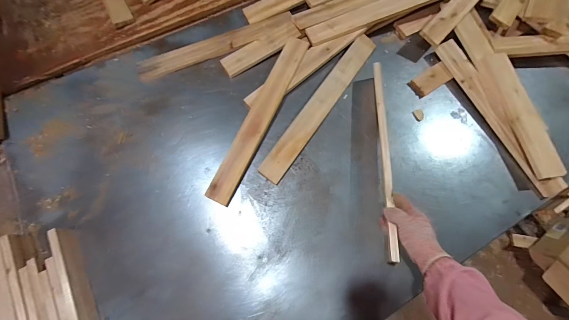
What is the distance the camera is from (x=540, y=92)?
0.725 metres

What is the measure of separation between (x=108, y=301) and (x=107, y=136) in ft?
1.251

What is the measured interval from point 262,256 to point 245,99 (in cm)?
39.5

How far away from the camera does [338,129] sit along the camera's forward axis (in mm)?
665

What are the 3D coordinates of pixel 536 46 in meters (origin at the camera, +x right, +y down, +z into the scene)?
(0.703, -0.316, 0.704)

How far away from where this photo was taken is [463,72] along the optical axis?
686 millimetres

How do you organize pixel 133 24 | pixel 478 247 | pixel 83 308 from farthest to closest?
pixel 133 24
pixel 478 247
pixel 83 308

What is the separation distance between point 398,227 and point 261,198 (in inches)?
12.05

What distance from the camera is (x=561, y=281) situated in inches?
36.24

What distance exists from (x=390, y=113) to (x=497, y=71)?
0.974 ft

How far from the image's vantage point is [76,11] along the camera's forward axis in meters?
0.673

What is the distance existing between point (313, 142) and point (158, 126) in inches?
15.74

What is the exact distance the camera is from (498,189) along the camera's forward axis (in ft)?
2.025

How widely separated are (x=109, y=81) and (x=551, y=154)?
110.1 cm

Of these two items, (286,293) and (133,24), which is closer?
(286,293)

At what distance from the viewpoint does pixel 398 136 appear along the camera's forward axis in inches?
26.14

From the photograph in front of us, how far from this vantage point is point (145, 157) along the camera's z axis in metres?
0.638

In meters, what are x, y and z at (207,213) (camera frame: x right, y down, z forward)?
(-0.184, 0.127, 0.600)

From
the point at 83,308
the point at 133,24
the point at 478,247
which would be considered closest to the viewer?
the point at 83,308

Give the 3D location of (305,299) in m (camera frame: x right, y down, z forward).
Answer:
(0.046, 0.302, 0.545)

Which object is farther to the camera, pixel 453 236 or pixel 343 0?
pixel 343 0

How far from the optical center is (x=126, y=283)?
549mm

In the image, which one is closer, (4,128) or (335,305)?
(335,305)
